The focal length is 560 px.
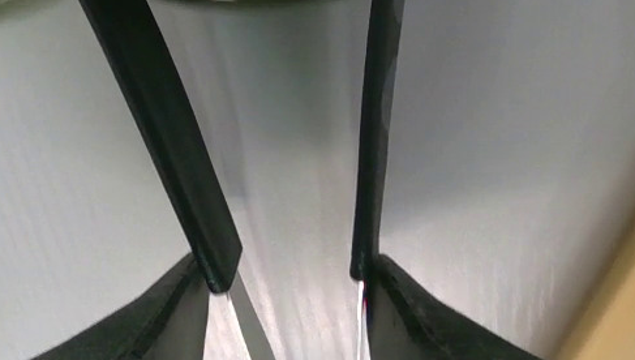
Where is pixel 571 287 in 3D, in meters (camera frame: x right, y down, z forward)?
(0.072, 0.031, 0.161)

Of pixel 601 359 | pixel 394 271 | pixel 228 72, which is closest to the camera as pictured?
pixel 394 271

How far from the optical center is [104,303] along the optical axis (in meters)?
0.176

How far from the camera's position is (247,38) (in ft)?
0.453

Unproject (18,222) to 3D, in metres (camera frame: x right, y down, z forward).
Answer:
(-0.091, 0.013, 0.165)

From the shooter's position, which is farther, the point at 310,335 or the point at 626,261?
the point at 310,335

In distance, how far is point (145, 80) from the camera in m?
0.107

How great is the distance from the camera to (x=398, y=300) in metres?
0.105

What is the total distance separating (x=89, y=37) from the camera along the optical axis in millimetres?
141

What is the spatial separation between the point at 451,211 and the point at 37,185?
11.8cm

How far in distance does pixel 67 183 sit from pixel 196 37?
2.32 inches

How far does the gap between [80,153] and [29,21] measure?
3.7 cm

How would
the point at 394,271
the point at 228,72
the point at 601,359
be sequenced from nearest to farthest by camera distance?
the point at 394,271 < the point at 228,72 < the point at 601,359

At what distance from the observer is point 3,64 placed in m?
0.145

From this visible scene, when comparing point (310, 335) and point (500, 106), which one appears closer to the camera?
point (500, 106)

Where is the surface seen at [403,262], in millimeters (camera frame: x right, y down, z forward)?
(24, 24, 161)

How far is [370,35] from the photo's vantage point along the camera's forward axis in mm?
131

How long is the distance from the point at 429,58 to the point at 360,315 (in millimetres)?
79

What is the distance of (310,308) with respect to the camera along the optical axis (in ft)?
0.560

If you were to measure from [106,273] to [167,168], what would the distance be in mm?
74

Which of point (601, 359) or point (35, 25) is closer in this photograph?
point (35, 25)

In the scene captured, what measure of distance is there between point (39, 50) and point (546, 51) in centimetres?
12.6

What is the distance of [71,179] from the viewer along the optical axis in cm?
15.8
